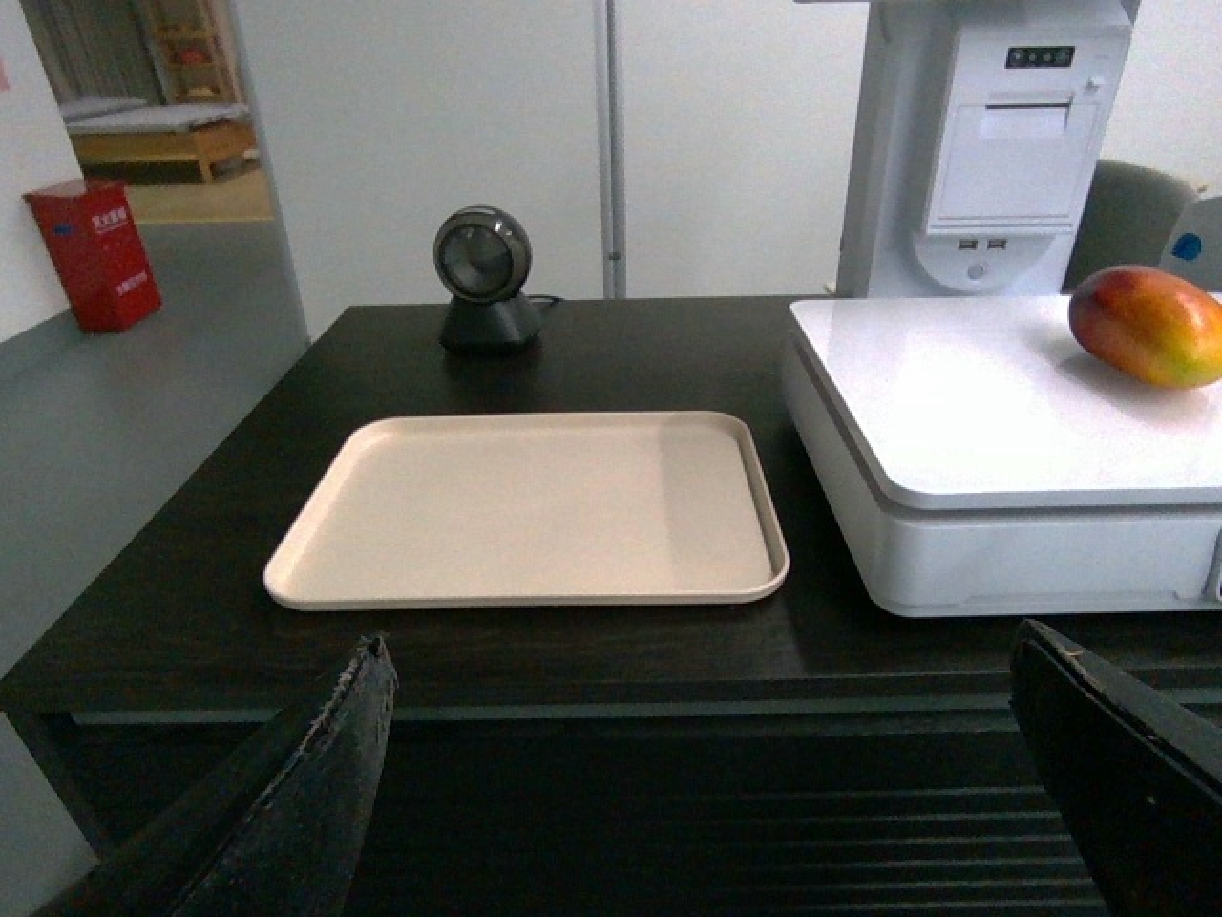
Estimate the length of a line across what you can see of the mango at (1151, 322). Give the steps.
Physical span ≈ 6.5 cm
Edges: (1130, 376), (1172, 273)
Span in the image = √((1172 − 1130)² + (376 − 273)²) = 111 px
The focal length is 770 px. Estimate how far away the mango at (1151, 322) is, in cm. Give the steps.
Depth = focal length × physical span ÷ span in the image = 770 × 6.5 ÷ 111 = 45.1 cm
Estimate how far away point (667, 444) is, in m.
0.573
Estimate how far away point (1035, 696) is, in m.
0.094
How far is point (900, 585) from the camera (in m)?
0.381
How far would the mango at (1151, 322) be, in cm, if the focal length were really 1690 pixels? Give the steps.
Depth = focal length × physical span ÷ span in the image = 1690 × 6.5 ÷ 111 = 99.0 cm
